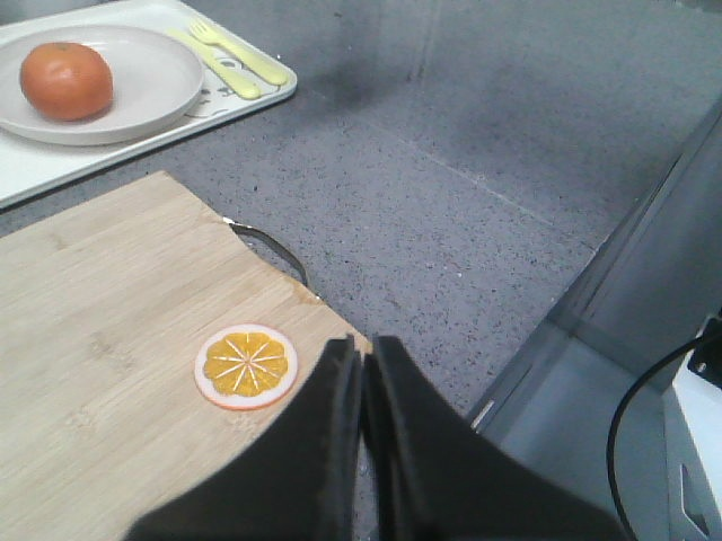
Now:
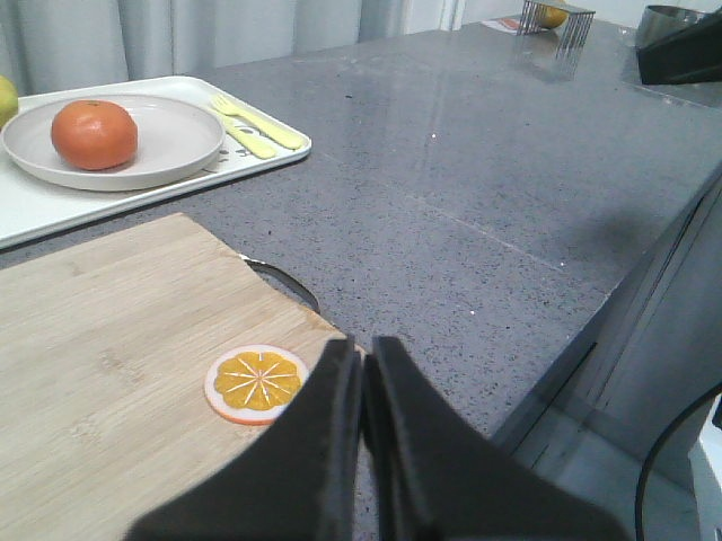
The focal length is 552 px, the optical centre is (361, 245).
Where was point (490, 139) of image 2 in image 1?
[487, 66]
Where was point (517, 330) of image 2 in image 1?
[503, 293]
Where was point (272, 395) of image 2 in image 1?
[260, 379]
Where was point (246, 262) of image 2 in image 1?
[231, 227]
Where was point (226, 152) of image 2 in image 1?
[207, 92]
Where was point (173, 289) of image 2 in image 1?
[158, 262]
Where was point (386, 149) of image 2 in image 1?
[377, 82]
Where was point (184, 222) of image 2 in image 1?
[166, 182]
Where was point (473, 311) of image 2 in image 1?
[460, 273]
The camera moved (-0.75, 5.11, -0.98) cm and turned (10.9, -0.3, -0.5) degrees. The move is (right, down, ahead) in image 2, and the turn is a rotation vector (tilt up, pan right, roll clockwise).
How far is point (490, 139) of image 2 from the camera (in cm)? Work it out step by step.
In image 1: (487, 66)
Lens distortion: small
Corrected for the turn = (487, 66) rotated by (-10.9, 0.3, 0.5) degrees = (486, 177)
Disparity in y = 177 − 139 = 38 px
Pixels from centre = 177 − 245 = -68 px
Depth = (focal length × move down − pixels from centre × move ahead) / disparity = (552 × 5.11 − (-68) × (-0.98)) / 38 = (2820.72 − 66.64) / 38 = 2754.08 / 38 = 72.5 cm
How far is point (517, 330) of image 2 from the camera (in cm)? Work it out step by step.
In image 1: (503, 293)
Lens distortion: small
Corrected for the turn = (503, 293) rotated by (-10.9, 0.3, 0.5) degrees = (510, 403)
Disparity in y = 403 − 330 = 73 px
Pixels from centre = 403 − 245 = 158 px
Depth = (focal length × move down − pixels from centre × move ahead) / disparity = (552 × 5.11 − 158 × (-0.98)) / 73 = (2820.72 − (-154.84)) / 73 = 2975.56 / 73 = 40.8 cm
